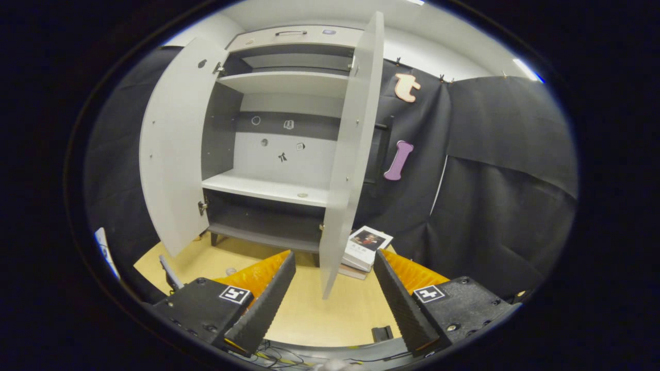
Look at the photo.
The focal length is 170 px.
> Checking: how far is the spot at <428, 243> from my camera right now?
41.2 inches
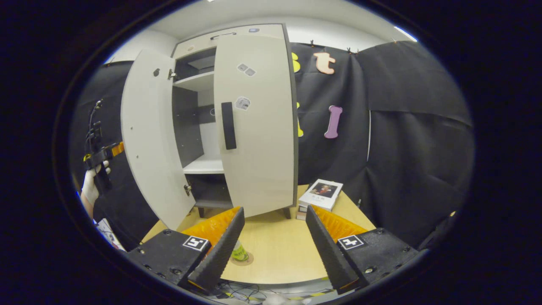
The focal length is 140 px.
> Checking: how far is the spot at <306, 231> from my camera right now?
21.0 inches
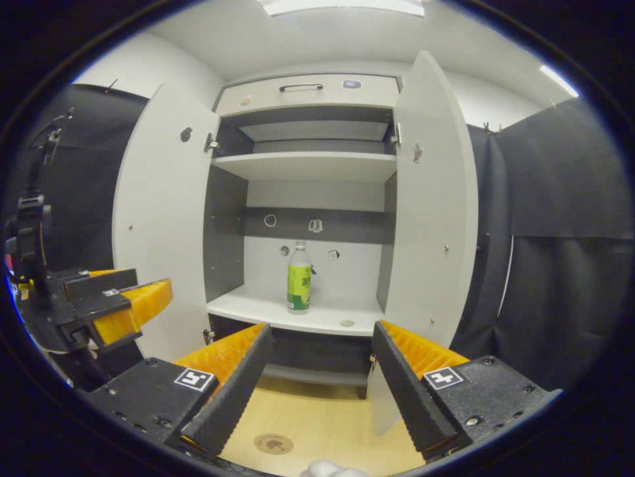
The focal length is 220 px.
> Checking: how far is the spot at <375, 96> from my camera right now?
15.3 inches
